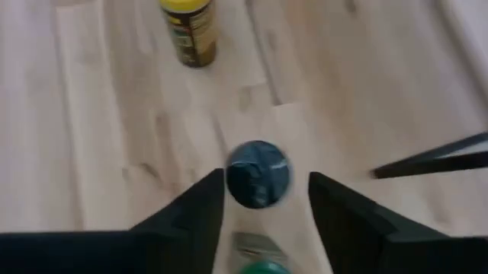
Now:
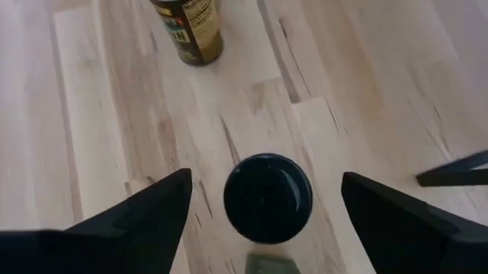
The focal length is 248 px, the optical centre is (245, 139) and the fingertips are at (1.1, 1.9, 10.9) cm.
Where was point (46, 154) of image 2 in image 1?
[47, 142]
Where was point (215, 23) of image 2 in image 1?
[213, 32]
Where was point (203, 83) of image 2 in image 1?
[198, 83]
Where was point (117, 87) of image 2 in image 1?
[118, 82]
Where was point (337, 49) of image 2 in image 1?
[314, 62]
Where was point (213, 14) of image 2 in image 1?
[213, 24]
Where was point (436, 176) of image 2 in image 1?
[390, 169]
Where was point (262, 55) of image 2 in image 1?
[251, 62]
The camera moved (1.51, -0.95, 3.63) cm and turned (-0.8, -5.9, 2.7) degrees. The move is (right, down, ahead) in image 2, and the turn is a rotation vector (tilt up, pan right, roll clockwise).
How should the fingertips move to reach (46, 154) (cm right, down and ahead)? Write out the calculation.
In image 1: (47, 142)
Lens distortion: small
Corrected for the turn = (47, 142) rotated by (0.8, 5.9, -2.7) degrees = (86, 147)
Disparity in x = 86 − 46 = 40 px
Pixels from centre = 86 − 245 = -159 px
Depth = (focal length × move right − pixels from centre × move ahead) ÷ disparity = (248 × 1.51 − (-159) × 3.63) ÷ 40 = (374.48 − (-577.17)) ÷ 40 = 951.65 ÷ 40 = 23.8 cm
Right of the camera ≈ -19.3 cm
Down from the camera ≈ 1.5 cm
From the fingertips = (right, down, depth) − fingertips = (-19.3, 1.5, 23.8) − (1.1, 1.9, 10.9) = (-20.4, -0.4, 12.9) cm
Is that point where the fingertips would close? no
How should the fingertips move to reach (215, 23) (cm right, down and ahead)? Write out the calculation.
In image 1: (213, 32)
Lens distortion: small
Corrected for the turn = (213, 32) rotated by (0.8, 5.9, -2.7) degrees = (234, 30)
Disparity in x = 234 − 215 = 19 px
Pixels from centre = 234 − 245 = -11 px
Depth = (focal length × move right − pixels from centre × move ahead) ÷ disparity = (248 × 1.51 − (-11) × 3.63) ÷ 19 = (374.48 − (-39.93)) ÷ 19 = 414.41 ÷ 19 = 21.8 cm
Right of the camera = (x − centre x) × depth ÷ focal length = (215 − 245) × 21.8 ÷ 248 = -2.6 cm
Down from the camera = (y − centre y) × depth ÷ focal length = (23 − 139) × 21.8 ÷ 248 = -10.2 cm
From the fingertips = (right, down, depth) − fingertips = (-2.6, -10.2, 21.8) − (1.1, 1.9, 10.9) = (-3.7, -12.1, 10.9) cm
Is that point where the fingertips would close? no
